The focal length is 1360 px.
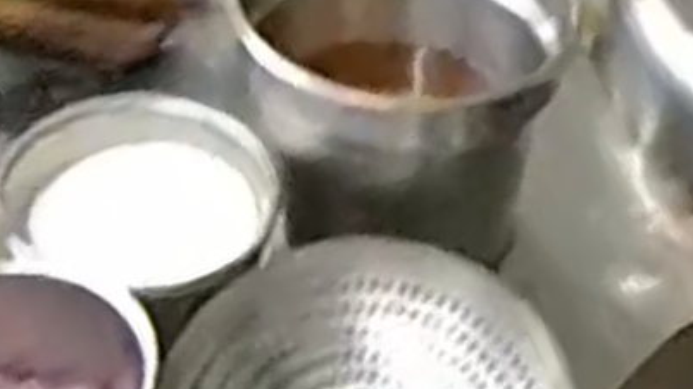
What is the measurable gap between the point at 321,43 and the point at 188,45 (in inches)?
8.22

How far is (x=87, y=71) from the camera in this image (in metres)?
1.177

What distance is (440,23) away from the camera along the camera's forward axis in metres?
1.039

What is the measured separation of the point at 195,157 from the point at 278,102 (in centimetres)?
8.6

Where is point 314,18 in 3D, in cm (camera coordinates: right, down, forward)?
(-2.5, -13.5, 103.6)

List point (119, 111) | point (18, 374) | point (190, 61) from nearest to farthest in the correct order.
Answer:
point (18, 374) < point (119, 111) < point (190, 61)

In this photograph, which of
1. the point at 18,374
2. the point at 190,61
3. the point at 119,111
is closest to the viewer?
the point at 18,374

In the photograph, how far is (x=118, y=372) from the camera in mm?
855

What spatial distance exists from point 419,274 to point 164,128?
0.715 feet

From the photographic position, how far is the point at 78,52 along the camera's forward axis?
3.803 feet

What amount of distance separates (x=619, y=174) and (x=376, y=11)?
246 millimetres

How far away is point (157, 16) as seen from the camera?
118.7 centimetres

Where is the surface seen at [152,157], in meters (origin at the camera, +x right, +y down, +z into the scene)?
(-0.134, -0.026, 0.944)

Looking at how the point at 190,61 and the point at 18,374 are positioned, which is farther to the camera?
the point at 190,61

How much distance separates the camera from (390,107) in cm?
85.1

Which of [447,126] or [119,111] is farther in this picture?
[119,111]

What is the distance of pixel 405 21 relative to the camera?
103.9 cm

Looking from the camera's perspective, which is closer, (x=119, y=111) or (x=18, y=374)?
(x=18, y=374)

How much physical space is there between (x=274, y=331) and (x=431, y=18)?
0.953ft

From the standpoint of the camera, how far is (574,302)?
1.120m

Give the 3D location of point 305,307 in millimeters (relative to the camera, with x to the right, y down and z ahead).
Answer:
(-26, 73, 899)

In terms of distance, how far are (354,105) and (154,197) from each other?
0.152 m

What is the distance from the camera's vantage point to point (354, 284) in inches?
35.39
